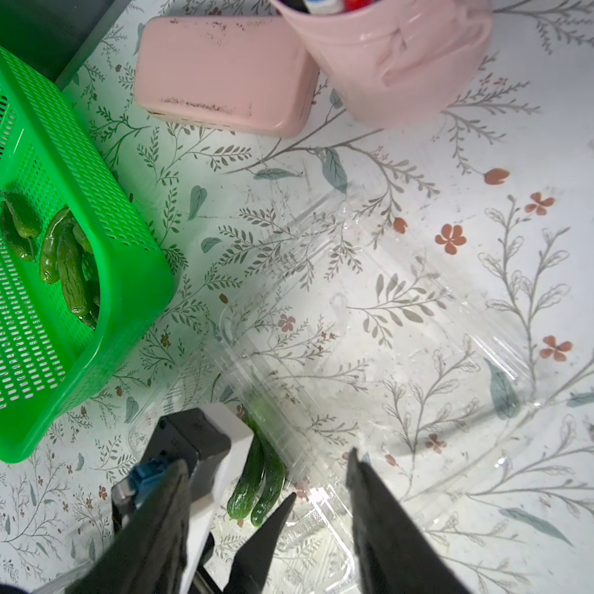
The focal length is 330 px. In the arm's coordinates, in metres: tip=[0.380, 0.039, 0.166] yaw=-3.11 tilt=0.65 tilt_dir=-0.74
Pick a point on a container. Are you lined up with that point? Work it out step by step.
Container: at (404, 334)
Spot straight below the gripper: (384, 363)
Offset right in the image ≈ 0.013 m
Offset up in the image ≈ 0.021 m
Image right, in the arm's axes = (cos(yaw), sin(yaw)) = (cos(-3.11), sin(-3.11)) = (-1.000, -0.032)
Image up, in the arm's axes = (-sin(yaw), cos(yaw)) = (0.032, -1.000)
Move = offset right * image right + offset up * image up = 0.013 * (-1.000, -0.032) + 0.021 * (0.032, -1.000) = (-0.012, -0.021) m
New position = tip + move = (0.380, 0.039) + (-0.012, -0.021) = (0.368, 0.018) m
Distance to move = sqrt((-0.012)^2 + (-0.021)^2) = 0.024 m
Lined up (within 0.02 m)? 0.024 >= 0.02, so no
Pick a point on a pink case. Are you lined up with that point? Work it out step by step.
Pink case: at (223, 72)
Spot straight below the gripper: (384, 363)
Offset right in the image ≈ -0.110 m
Offset up in the image ≈ 0.199 m
Image right, in the arm's axes = (cos(yaw), sin(yaw)) = (cos(-3.11), sin(-3.11)) = (-1.000, -0.032)
Image up, in the arm's axes = (-sin(yaw), cos(yaw)) = (0.032, -1.000)
Move = offset right * image right + offset up * image up = -0.110 * (-1.000, -0.032) + 0.199 * (0.032, -1.000) = (0.116, -0.195) m
New position = tip + move = (0.380, 0.039) + (0.116, -0.195) = (0.496, -0.156) m
Distance to move = sqrt(0.116^2 + (-0.195)^2) = 0.227 m
Lined up (within 0.02 m)? 0.227 >= 0.02, so no
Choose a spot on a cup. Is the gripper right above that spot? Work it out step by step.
Cup: at (394, 61)
Spot straight below the gripper: (384, 363)
Offset right in the image ≈ 0.020 m
Offset up in the image ≈ 0.143 m
Image right, in the arm's axes = (cos(yaw), sin(yaw)) = (cos(-3.11), sin(-3.11)) = (-1.000, -0.032)
Image up, in the arm's axes = (-sin(yaw), cos(yaw)) = (0.032, -1.000)
Move = offset right * image right + offset up * image up = 0.020 * (-1.000, -0.032) + 0.143 * (0.032, -1.000) = (-0.015, -0.144) m
New position = tip + move = (0.380, 0.039) + (-0.015, -0.144) = (0.365, -0.105) m
Distance to move = sqrt((-0.015)^2 + (-0.144)^2) = 0.145 m
Lined up (within 0.02 m)? 0.145 >= 0.02, so no
